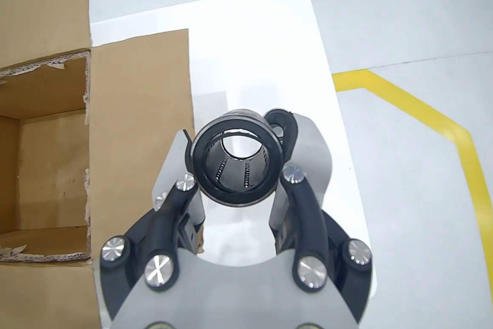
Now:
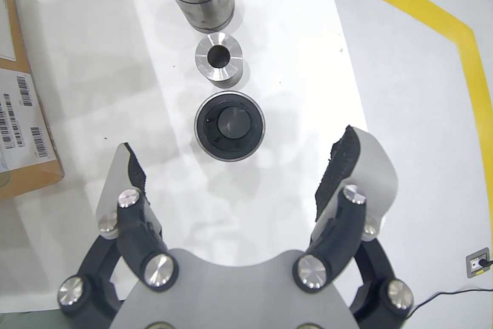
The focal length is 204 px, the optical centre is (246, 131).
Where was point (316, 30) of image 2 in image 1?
[335, 156]
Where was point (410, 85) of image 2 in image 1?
[414, 175]
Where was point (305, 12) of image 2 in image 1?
[329, 144]
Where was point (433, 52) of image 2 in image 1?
[433, 149]
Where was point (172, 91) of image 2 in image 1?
hidden
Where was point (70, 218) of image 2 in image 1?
hidden
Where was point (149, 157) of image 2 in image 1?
[222, 218]
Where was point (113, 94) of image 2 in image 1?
hidden
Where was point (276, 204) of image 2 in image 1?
hidden
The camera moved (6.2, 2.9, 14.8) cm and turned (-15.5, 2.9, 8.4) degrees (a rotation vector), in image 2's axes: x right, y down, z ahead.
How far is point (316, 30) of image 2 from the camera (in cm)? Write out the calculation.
Match in image 1: (335, 156)
Lens distortion: small
Corrected for the turn = (335, 156) rotated by (15.5, -2.9, -8.4) degrees = (323, 88)
Shift in y = 88 - 30 = 58 px
Pixels from centre = 88 - 131 = -43 px
Depth = (focal length * move down - pixels from centre * move ahead) / shift = (204 * 2.9 - (-43) * 14.8) / 58 = (591.6 - (-636.4)) / 58 = 1228 / 58 = 21.2 cm
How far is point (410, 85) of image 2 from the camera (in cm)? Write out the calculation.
Match in image 1: (414, 175)
Lens distortion: too large to triangulate
Estimated depth ~ 76.3 cm
